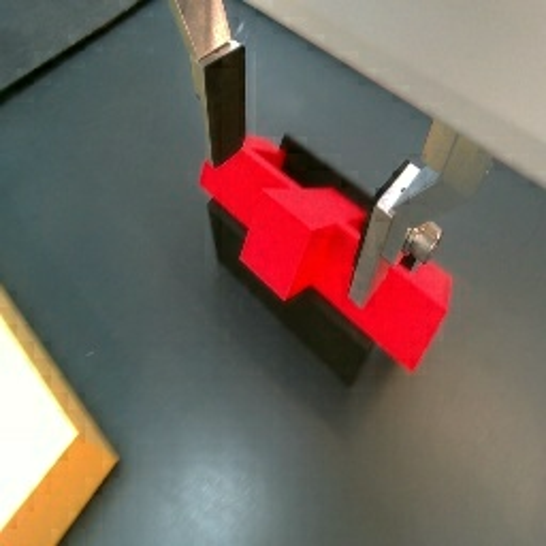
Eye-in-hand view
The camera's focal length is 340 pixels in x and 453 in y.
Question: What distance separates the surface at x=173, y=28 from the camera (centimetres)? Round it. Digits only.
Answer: 39

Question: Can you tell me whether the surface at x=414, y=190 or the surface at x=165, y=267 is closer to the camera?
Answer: surface at x=414, y=190

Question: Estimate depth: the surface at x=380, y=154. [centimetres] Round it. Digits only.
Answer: 31

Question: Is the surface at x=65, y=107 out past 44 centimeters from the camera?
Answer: No.

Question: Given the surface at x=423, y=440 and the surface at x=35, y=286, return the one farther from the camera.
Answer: surface at x=35, y=286

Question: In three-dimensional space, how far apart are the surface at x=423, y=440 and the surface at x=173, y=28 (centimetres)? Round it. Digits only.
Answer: 41

